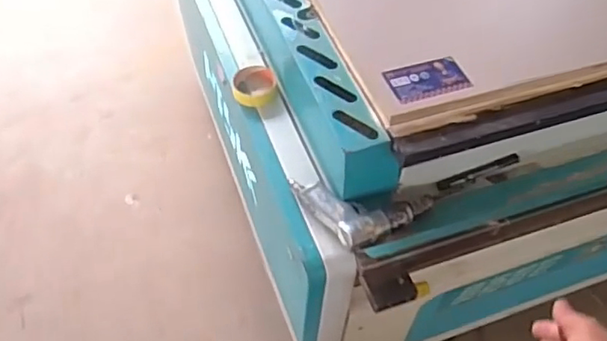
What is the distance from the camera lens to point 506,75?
1935mm

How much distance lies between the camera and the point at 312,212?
892 mm

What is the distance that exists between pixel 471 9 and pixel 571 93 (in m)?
1.130

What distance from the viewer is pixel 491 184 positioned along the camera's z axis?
95.5cm

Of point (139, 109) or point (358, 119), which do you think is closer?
point (358, 119)

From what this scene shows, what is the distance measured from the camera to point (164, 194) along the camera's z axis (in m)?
1.845

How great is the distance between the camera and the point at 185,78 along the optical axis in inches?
82.27

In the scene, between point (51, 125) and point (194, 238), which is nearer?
point (194, 238)

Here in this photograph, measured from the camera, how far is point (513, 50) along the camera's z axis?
6.315 ft

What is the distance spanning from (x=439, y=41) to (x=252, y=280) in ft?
3.555

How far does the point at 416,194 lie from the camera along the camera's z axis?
0.917m

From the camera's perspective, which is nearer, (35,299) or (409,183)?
(409,183)

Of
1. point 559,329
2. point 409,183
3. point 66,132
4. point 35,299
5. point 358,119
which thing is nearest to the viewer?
point 559,329

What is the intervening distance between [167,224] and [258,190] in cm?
83.1

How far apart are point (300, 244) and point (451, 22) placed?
4.659 ft

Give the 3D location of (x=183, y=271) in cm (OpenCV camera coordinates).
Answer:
(-35.8, 30.2, 172.4)

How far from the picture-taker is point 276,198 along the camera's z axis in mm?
962

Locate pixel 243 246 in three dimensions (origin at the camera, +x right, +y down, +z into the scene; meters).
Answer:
(-0.182, 0.230, 1.751)

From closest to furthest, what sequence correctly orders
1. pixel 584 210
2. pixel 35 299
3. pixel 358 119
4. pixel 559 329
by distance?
pixel 559 329
pixel 358 119
pixel 584 210
pixel 35 299

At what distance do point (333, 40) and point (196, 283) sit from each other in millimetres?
1001

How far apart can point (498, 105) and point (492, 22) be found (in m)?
1.217

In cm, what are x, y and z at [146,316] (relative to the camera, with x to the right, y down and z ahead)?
(-44.5, 41.3, 163.3)

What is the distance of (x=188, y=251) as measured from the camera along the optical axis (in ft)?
5.754
